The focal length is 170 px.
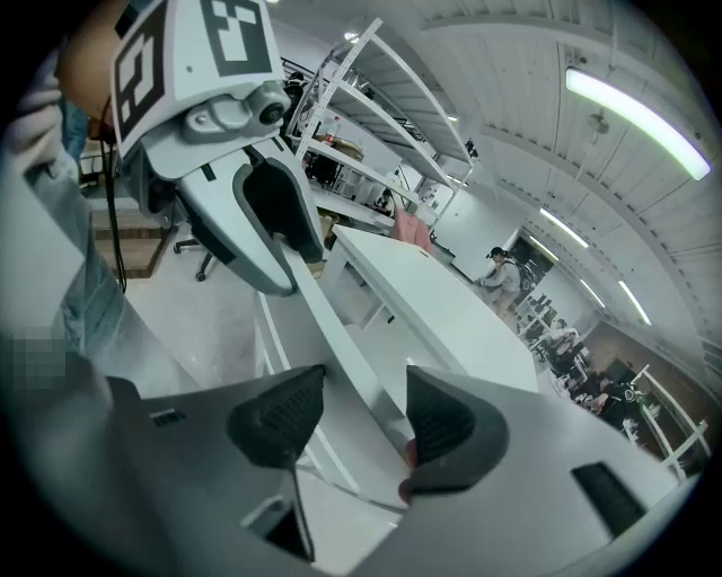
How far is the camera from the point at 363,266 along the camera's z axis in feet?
1.57

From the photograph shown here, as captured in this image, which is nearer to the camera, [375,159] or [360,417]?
[360,417]

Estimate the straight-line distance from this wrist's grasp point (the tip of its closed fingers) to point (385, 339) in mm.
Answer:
1336

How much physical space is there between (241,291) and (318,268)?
2.183 feet

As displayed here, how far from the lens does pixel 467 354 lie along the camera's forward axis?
32.1 cm

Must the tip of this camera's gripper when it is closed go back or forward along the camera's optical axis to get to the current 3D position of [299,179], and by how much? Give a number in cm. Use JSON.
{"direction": "forward", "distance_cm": 2.2}

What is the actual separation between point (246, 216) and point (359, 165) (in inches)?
51.98

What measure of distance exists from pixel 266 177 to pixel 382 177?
1.53 meters

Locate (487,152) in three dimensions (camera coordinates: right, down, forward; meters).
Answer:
(2.540, -2.644, 2.477)

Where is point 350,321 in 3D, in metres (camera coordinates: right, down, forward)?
(-0.103, 0.318, 1.344)

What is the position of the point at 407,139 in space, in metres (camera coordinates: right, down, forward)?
(0.377, -1.208, 1.157)

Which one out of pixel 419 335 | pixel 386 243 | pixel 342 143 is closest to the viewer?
pixel 419 335

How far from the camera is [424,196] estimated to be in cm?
202.0

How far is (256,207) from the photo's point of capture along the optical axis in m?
0.14

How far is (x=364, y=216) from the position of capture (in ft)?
5.27

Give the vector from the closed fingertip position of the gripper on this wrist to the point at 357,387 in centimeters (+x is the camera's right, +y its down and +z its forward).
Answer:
(0.3, 0.9, -1.6)

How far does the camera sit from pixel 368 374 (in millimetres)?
97

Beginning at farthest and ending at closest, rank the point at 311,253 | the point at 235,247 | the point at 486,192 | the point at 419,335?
the point at 486,192 → the point at 419,335 → the point at 311,253 → the point at 235,247

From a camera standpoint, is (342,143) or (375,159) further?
(375,159)

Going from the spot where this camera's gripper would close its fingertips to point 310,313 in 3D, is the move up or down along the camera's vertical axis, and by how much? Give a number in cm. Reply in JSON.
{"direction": "up", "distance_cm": 3.0}

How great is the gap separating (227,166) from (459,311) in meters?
0.59

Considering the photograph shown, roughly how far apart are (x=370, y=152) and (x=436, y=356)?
16.471 feet

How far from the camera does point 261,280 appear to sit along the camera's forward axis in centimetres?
10.0

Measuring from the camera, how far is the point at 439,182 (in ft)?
6.80

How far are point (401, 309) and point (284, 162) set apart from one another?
354 mm

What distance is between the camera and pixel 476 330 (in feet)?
1.44

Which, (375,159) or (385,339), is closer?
(385,339)
